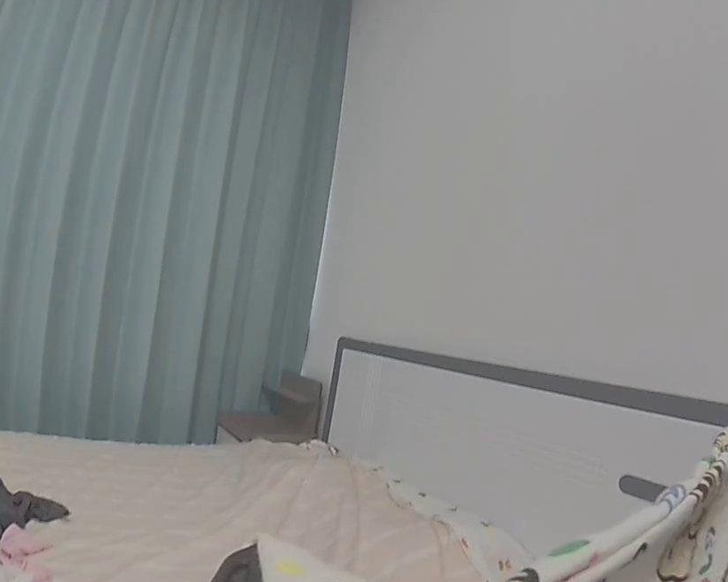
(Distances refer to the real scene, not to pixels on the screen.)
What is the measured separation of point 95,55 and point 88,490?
5.279 ft

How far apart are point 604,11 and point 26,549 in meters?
1.779

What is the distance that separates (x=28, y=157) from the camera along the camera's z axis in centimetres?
136.7

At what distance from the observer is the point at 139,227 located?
5.339 feet

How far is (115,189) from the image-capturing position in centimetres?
156.9

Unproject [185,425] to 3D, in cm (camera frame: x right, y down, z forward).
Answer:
(-72.5, 55.8, 174.2)

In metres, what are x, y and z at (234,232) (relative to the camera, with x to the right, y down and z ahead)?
(-0.539, -0.254, 1.878)

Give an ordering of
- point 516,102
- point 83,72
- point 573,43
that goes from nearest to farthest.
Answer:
point 573,43, point 516,102, point 83,72

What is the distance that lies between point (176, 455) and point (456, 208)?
1.193 metres

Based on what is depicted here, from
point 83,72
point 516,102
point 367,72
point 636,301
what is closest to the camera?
point 636,301

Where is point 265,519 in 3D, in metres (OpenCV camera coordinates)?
(-0.209, 0.523, 0.959)

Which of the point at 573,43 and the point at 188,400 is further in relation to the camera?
the point at 188,400

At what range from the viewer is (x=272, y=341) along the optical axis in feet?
6.606

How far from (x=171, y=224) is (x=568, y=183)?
1398mm

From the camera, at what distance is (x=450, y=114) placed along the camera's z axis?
153.6 centimetres

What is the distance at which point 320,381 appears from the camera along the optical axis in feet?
6.343

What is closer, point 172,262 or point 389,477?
point 389,477

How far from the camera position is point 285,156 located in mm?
2019

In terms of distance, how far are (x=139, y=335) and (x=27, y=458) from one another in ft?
2.324

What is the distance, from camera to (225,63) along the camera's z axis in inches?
72.37

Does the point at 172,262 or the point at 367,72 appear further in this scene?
the point at 367,72

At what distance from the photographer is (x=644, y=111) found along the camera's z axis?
3.200ft

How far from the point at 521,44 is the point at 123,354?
174.5 centimetres
